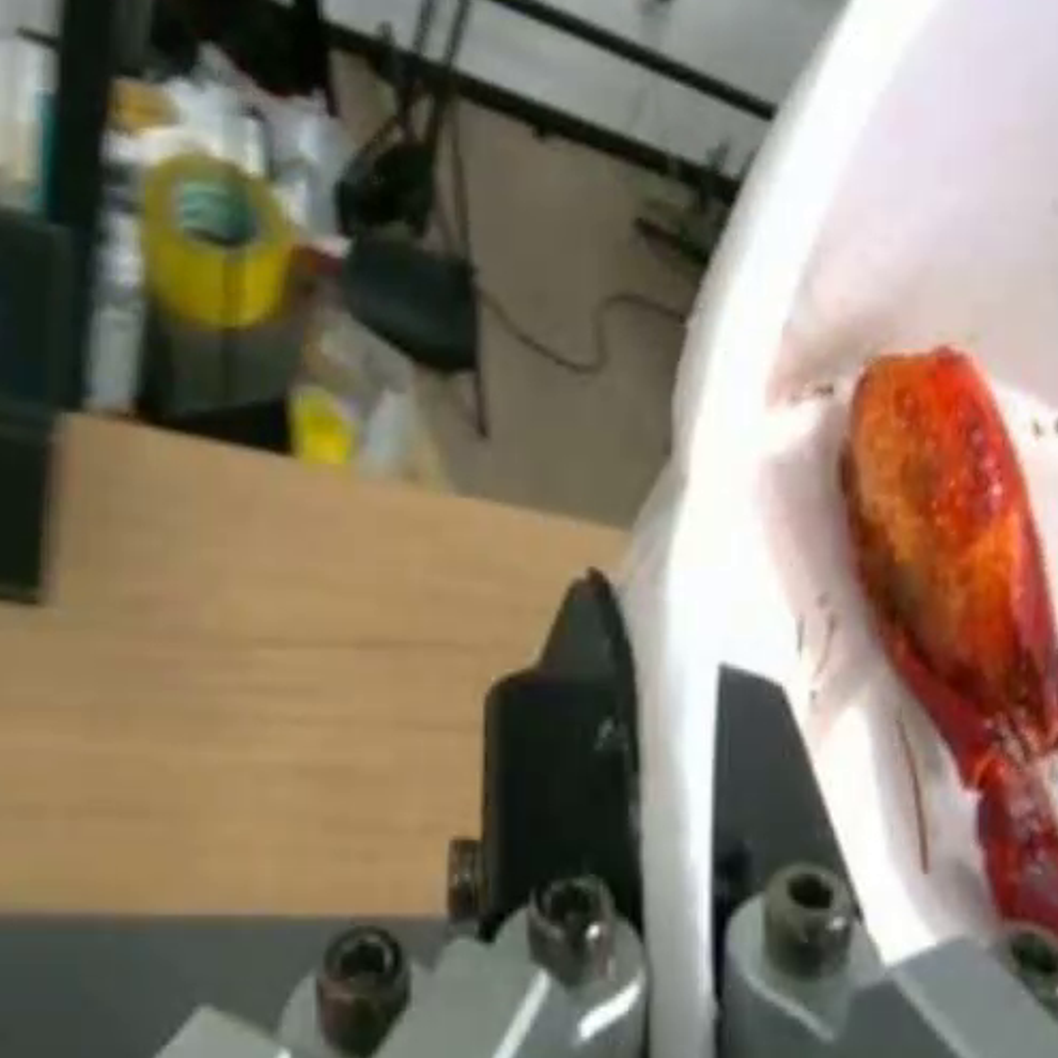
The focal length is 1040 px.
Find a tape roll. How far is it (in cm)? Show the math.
Location: (216, 231)
Edges: (218, 161), (218, 328)
Size in the image = 328 - 161 = 167 px
True size ≈ 13.8 cm
Depth = focal length · true size / size in the image = 1040 · 13.8 / 167 = 85.9 cm
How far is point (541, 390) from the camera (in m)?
2.206
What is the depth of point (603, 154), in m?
2.908
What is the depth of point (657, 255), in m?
2.756
